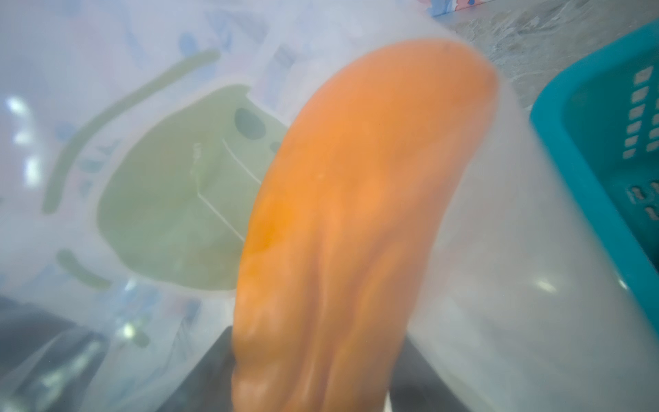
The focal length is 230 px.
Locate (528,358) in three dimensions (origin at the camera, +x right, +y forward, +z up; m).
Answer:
(0.175, 0.189, -0.116)

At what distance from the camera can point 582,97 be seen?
137 mm

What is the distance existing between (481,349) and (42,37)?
2.354 feet

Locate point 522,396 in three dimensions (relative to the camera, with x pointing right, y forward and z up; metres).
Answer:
(0.168, 0.186, -0.143)

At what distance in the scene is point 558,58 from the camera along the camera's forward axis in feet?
0.736

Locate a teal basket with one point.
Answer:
(588, 160)

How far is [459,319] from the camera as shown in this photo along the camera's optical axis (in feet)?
0.741

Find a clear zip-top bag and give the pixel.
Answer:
(171,199)

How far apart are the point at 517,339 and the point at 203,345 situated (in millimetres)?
285

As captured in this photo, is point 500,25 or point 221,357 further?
point 500,25

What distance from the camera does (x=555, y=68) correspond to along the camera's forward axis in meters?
0.224

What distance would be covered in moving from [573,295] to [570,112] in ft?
0.439

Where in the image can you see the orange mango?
[356,213]

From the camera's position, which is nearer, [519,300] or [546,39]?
[519,300]

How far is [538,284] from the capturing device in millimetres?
196

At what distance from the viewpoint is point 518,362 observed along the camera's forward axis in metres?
0.192

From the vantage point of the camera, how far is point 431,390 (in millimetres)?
72

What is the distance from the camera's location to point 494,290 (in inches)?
8.40

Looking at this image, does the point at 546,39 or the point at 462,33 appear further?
the point at 462,33

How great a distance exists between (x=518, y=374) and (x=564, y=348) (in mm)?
39
